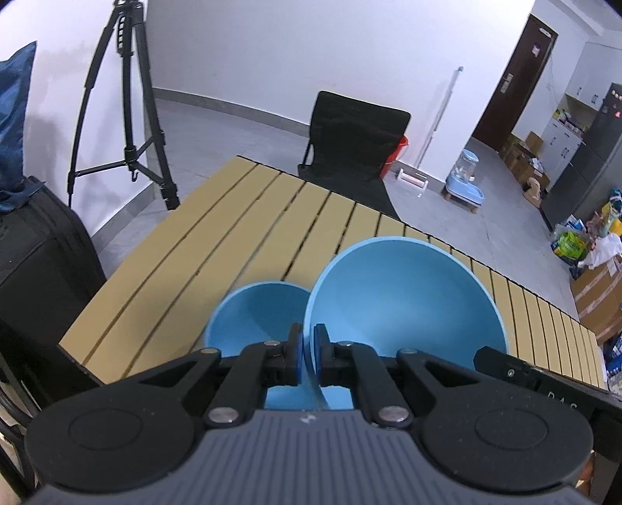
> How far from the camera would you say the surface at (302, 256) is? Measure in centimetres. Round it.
48 centimetres
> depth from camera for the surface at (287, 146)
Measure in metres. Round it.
1.77 metres
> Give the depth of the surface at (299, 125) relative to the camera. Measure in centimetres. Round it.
183 centimetres
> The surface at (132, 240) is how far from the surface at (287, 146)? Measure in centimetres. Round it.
115 centimetres
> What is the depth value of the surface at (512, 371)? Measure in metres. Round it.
0.14 metres
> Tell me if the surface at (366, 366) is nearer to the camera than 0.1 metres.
Yes
